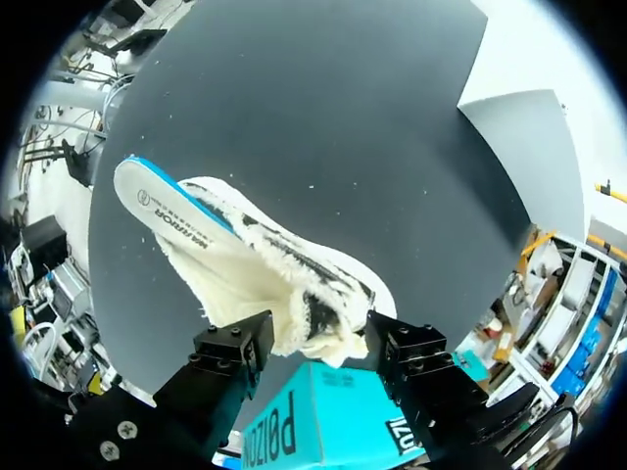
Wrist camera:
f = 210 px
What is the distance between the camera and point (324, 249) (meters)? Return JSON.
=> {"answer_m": 0.203}
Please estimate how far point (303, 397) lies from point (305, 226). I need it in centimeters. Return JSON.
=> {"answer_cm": 21.3}
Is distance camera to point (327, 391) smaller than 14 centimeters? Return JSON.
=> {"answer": false}
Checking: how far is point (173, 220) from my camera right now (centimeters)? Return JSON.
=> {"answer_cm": 11.7}
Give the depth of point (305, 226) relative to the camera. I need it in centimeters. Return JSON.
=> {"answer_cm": 19.7}
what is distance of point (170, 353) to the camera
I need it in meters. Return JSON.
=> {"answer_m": 0.226}
